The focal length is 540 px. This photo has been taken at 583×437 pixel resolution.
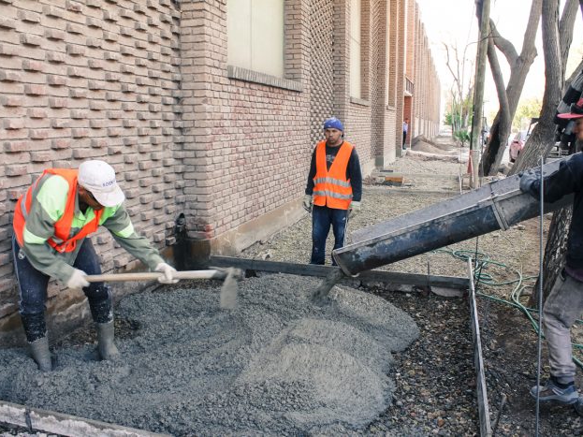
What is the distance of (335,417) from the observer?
10.3 feet

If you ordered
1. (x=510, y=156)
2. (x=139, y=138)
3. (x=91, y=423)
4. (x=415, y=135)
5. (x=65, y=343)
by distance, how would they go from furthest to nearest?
(x=415, y=135), (x=510, y=156), (x=139, y=138), (x=65, y=343), (x=91, y=423)

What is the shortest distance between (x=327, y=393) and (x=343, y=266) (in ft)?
3.46

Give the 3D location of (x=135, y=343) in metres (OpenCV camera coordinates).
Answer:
(-1.20, 0.96, 4.19)

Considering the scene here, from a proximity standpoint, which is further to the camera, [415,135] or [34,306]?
[415,135]

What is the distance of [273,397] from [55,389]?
137 cm

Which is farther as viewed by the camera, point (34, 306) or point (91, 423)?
point (34, 306)

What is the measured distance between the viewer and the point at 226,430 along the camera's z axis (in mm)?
3023

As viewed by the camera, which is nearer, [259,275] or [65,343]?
[65,343]

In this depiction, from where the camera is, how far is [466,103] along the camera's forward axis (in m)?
45.8

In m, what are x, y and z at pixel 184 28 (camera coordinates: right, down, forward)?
(-1.15, -2.05, 5.89)

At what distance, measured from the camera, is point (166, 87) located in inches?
224

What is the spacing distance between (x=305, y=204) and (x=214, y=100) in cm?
159

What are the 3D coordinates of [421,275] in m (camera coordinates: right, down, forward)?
(1.31, 0.58, 5.48)

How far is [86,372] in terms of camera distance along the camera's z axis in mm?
3602

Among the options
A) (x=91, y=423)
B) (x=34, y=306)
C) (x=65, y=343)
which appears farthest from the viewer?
(x=65, y=343)

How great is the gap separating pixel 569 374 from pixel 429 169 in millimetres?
18452

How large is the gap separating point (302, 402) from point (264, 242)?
4.87m

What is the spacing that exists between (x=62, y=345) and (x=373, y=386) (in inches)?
94.5

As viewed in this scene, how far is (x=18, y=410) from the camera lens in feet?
9.74

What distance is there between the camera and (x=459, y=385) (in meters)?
3.75

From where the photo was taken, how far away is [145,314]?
15.7 ft

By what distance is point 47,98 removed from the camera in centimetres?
403
